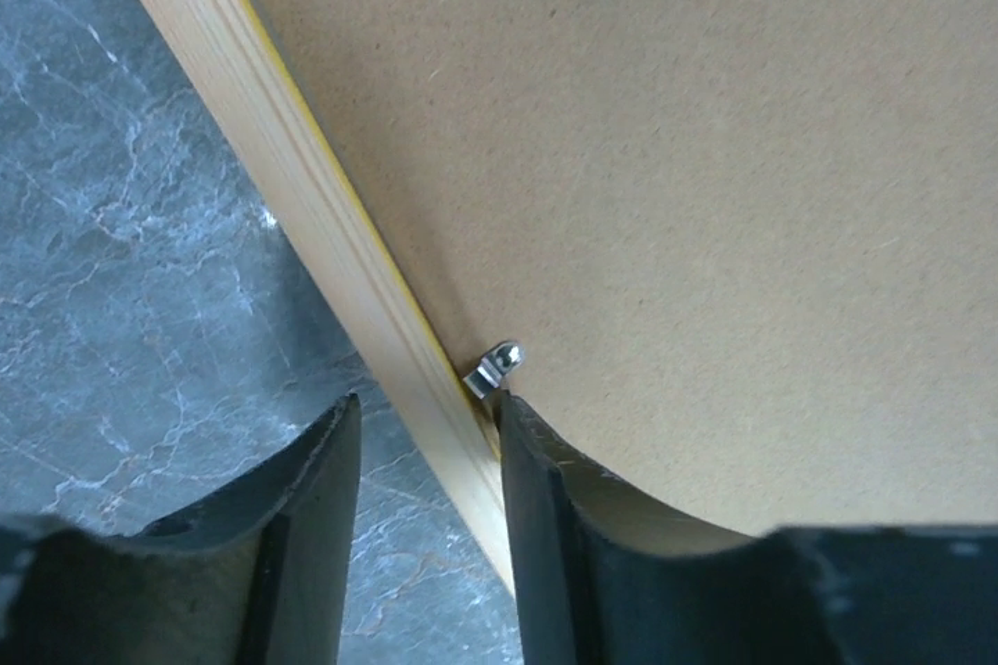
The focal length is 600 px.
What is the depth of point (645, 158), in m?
0.131
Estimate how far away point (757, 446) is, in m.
0.170
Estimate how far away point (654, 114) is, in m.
0.127
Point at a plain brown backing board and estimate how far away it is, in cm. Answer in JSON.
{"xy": [686, 187], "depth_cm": 13.5}
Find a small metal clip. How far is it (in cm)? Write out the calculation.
Position in the image: (503, 356)
Endpoints: (471, 391), (517, 344)
Size in the image = √((517 − 471)² + (391 − 344)²) = 66 px
True size ≈ 1.6 cm
Depth = focal length × true size ÷ size in the image = 600 × 1.6 ÷ 66 = 14.5 cm
